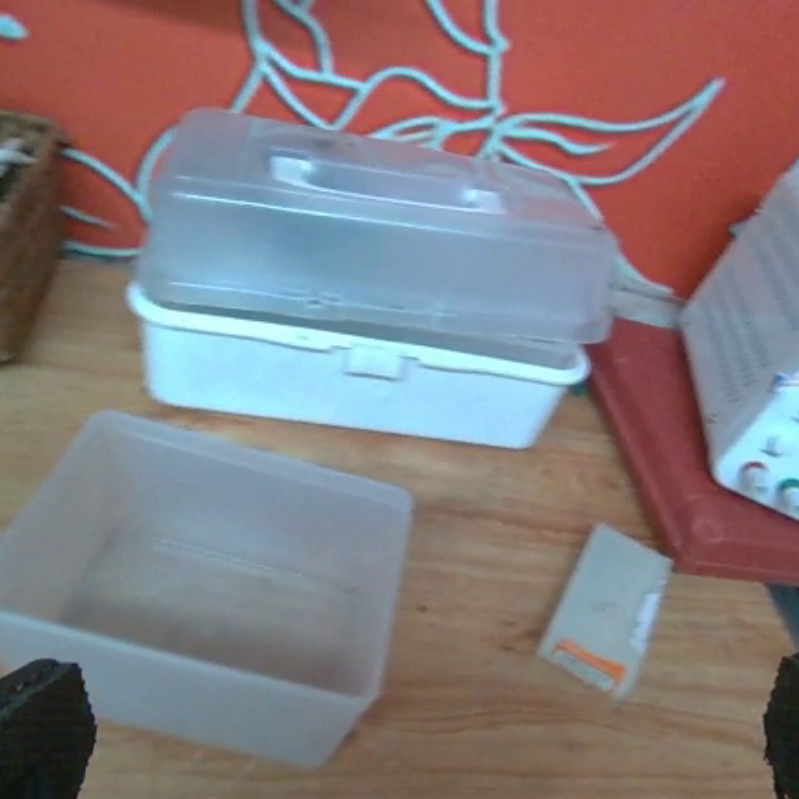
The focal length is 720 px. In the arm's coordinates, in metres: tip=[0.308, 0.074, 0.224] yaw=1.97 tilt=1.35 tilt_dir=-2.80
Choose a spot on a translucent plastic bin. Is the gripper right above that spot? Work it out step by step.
Translucent plastic bin: at (214, 576)
Spot straight below the gripper: below the image
Error right in the image ~ -0.057 m
Error up in the image ~ 0.174 m
Image right, in the arm's axes = (cos(yaw), sin(yaw)) = (cos(1.97), sin(1.97)) = (-0.389, 0.921)
Image up, in the arm's axes = (-sin(yaw), cos(yaw)) = (-0.921, -0.389)
Move = error right * image right + error up * image up = -0.057 * (-0.389, 0.921) + 0.174 * (-0.921, -0.389) = (-0.138, -0.120) m
New position = tip + move = (0.308, 0.074) + (-0.138, -0.120) = (0.170, -0.046) m
Distance to move = sqrt((-0.138)**2 + (-0.120)**2) = 0.183 m
Lined up (within 0.02 m)? 0.183 >= 0.02, so no
